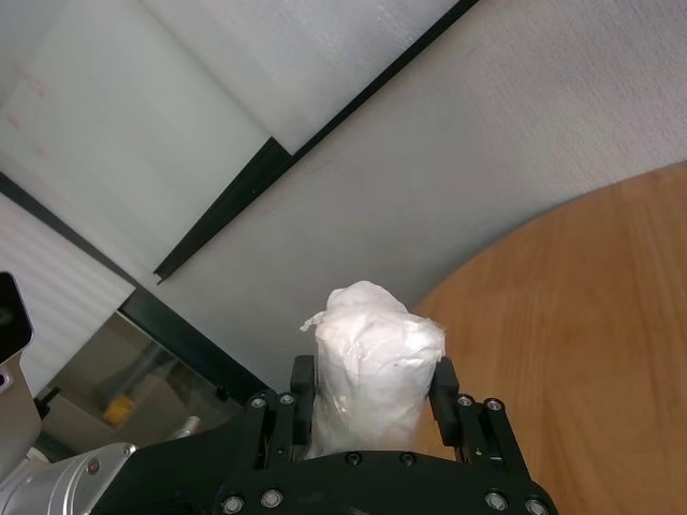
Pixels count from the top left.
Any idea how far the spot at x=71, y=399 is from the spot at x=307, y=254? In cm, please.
Around 227.5 centimetres.
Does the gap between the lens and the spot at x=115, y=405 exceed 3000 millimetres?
No
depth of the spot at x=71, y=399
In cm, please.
The spot at x=71, y=399 sits about 243.2 centimetres away.
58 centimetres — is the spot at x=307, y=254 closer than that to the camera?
No
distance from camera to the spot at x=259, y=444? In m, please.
Roughly 0.120 metres.
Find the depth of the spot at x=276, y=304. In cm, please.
I'd say 127.2 centimetres.
